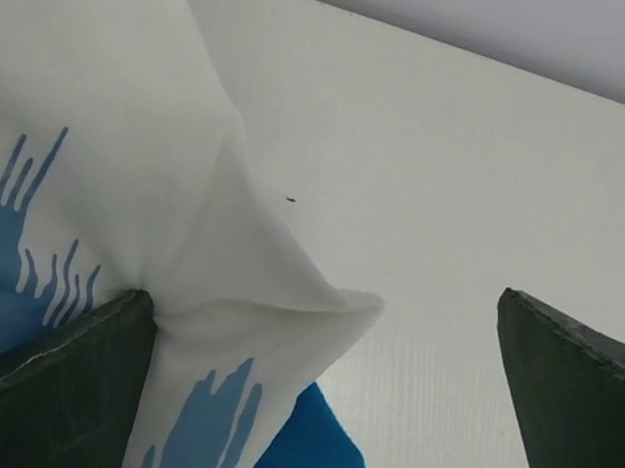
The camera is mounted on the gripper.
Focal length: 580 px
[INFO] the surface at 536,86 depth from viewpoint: 0.32 m.
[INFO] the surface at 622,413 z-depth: 0.08 m.
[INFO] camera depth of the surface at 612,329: 0.34 m.
